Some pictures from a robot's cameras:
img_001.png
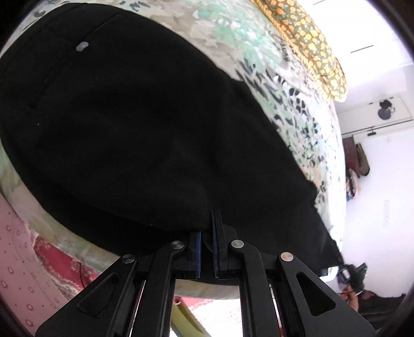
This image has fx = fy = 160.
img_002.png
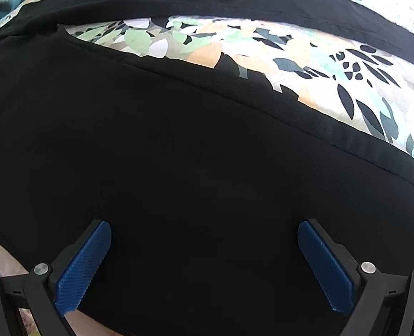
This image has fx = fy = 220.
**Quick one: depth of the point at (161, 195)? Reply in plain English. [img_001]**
Looks like 10.9 centimeters.

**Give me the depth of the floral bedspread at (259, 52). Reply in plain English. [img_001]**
Around 35.6 centimeters.

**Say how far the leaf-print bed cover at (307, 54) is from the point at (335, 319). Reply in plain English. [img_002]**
21.8 centimeters or so.

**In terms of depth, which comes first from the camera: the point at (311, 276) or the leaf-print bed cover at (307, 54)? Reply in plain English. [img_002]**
The point at (311, 276) is in front.

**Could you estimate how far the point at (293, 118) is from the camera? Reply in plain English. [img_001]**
About 38.5 centimeters from the camera.

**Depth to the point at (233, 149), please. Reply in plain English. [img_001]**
Approximately 15.7 centimeters.

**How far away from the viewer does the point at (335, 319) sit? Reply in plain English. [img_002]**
I'd estimate 8.4 centimeters.

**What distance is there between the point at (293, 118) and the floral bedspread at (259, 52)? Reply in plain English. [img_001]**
I'd say 22.3 centimeters.

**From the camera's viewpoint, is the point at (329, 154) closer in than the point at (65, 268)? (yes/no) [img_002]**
no

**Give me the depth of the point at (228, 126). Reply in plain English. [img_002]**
Maybe 13.3 centimeters.

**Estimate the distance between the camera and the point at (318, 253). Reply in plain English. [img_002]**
About 8.4 centimeters from the camera.

